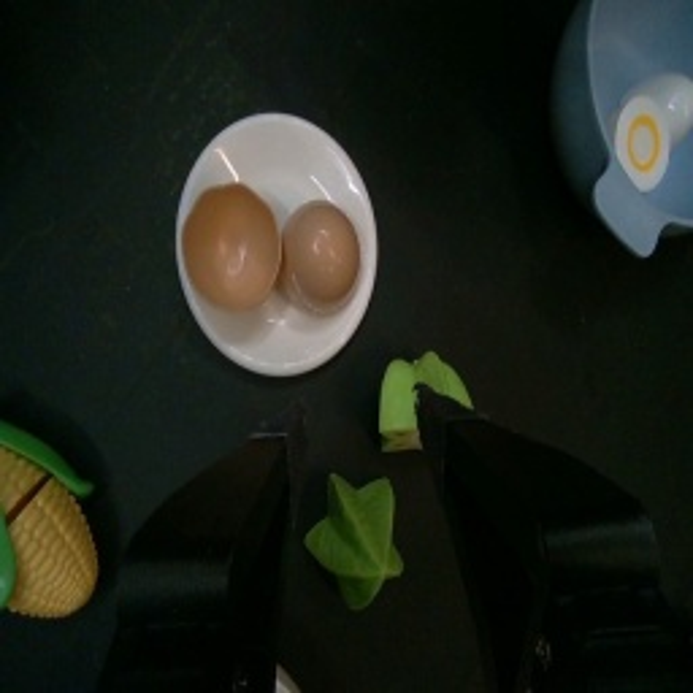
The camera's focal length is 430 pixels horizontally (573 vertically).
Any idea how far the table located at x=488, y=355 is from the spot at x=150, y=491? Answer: About 178 mm apart.
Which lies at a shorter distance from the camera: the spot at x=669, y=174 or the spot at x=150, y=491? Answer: I'd say the spot at x=150, y=491.
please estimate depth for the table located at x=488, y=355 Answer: I'd say 232 mm.
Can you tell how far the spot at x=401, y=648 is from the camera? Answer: Looks like 216 mm.
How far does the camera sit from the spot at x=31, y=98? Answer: Roughly 192 mm from the viewpoint.
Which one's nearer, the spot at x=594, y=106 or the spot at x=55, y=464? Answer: The spot at x=55, y=464.
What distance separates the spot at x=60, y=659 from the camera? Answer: Roughly 185 mm.
